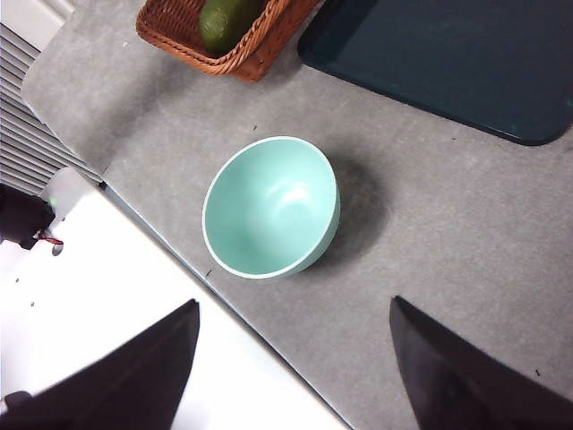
<question>For the log: distance between the teal bowl at [269, 206] and the avocado at [225, 20]?</question>
<answer>It's about 212 mm.</answer>
<question>For the log: distance between point [167, 41] and point [553, 193]?</question>
<answer>It's about 392 mm.</answer>
<question>For the log: distance between point [214, 253] and point [8, 356]?</question>
<answer>It's about 338 mm.</answer>
<question>For the log: distance between point [427, 43] and point [106, 152]?</question>
<answer>It's about 401 mm.</answer>
<question>From this vantage point, how far off is the avocado at [225, 20]?</question>
<answer>Close to 431 mm.</answer>
<question>Does point [8, 356] or the teal bowl at [269, 206] sit farther from the camera?</question>
<answer>The more distant is point [8, 356].</answer>
<question>Which has the larger depth value, point [214, 253] or point [427, 43]?</question>
<answer>That's point [427, 43].</answer>
